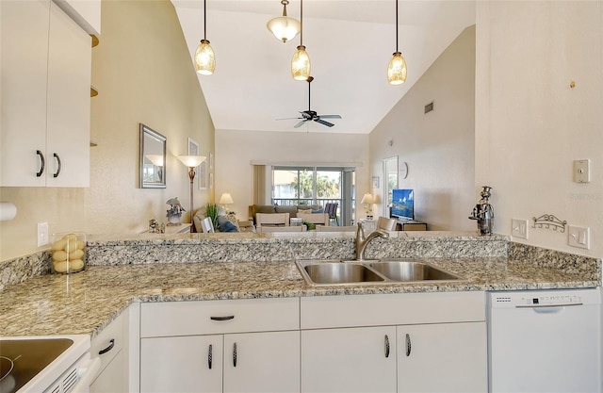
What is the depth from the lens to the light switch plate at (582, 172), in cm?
141.5
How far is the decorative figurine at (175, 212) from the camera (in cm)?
335.0
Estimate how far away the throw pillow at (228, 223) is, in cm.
443.8
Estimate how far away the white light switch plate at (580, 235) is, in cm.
144.9
